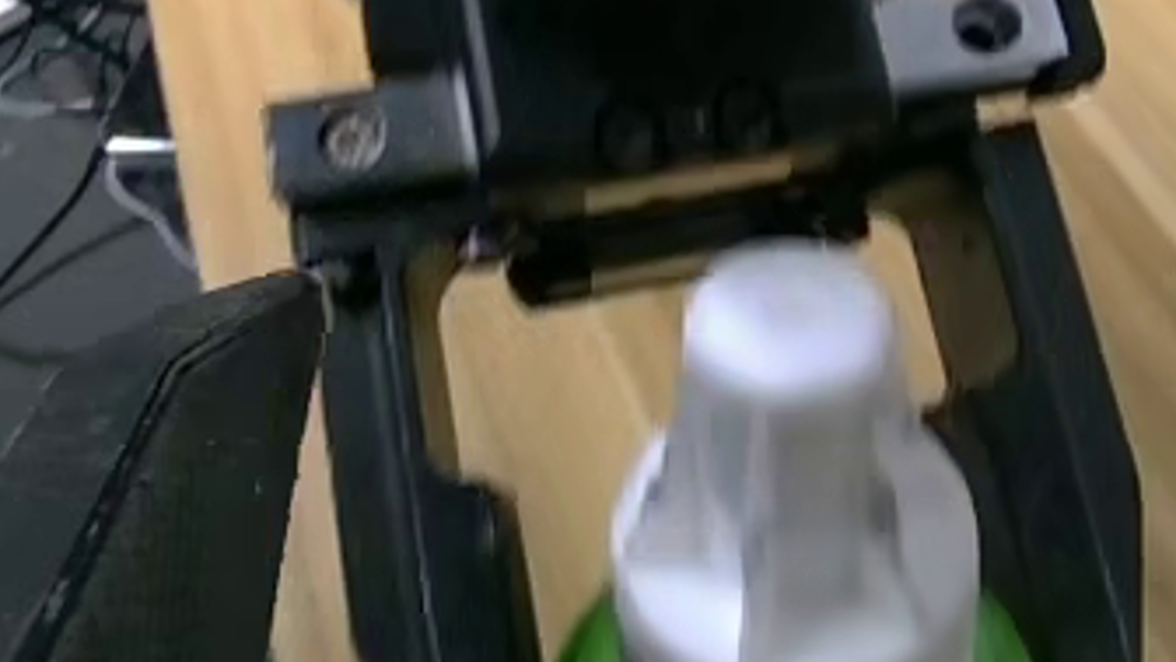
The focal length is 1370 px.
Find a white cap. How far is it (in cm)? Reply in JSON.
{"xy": [792, 530], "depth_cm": 9.0}
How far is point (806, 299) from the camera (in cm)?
8.9
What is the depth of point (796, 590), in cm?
9.2
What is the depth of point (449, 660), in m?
0.109
